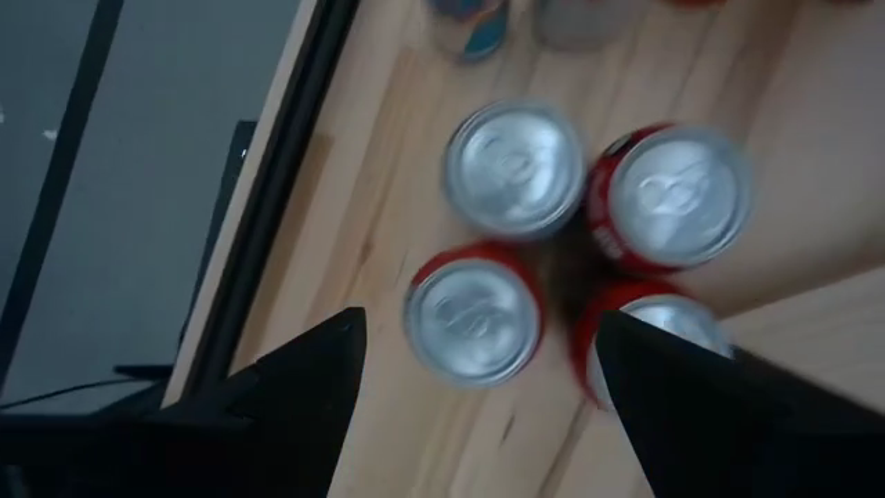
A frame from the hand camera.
**Question:** Would it be wrong to say the red Coca-Cola can at pixel [671, 191] is in the right half of the picture?
(A) no
(B) yes
**Answer:** A

**Question:** If the silver can at pixel [671, 311] gets towed away from the middle of the image, which side goes first, left or right?
(A) left
(B) right
**Answer:** B

**Question:** If the picture were flipped upside down, would the red Coca-Cola can at pixel [671, 191] be below the silver can at pixel [671, 311]?
(A) no
(B) yes
**Answer:** B

**Question:** Reading the image line by line, starting at the top like a page of text, which of the silver can at pixel [671, 311] or the red Coca-Cola can at pixel [671, 191] comes earlier?
(A) the red Coca-Cola can
(B) the silver can
**Answer:** A

**Question:** In a left-to-right scan of the image, is the silver can at pixel [671, 311] met after or before the midpoint?
(A) before
(B) after
**Answer:** B

